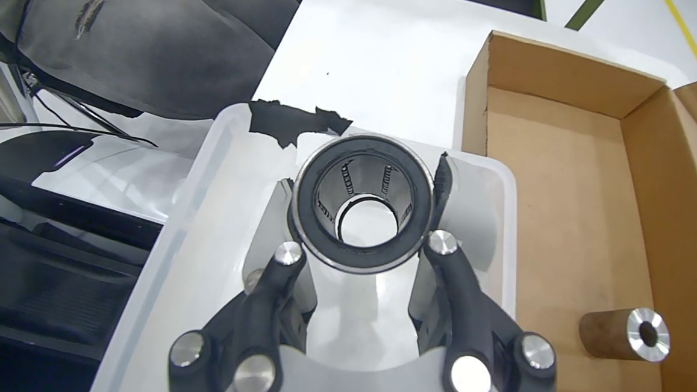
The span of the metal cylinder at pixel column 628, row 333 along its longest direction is 6.2 centimetres.
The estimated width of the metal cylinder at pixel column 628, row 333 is 3.6 centimetres.
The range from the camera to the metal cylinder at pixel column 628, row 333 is 19.6 centimetres.
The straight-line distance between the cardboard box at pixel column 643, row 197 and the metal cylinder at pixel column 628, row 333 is 17.2 centimetres.
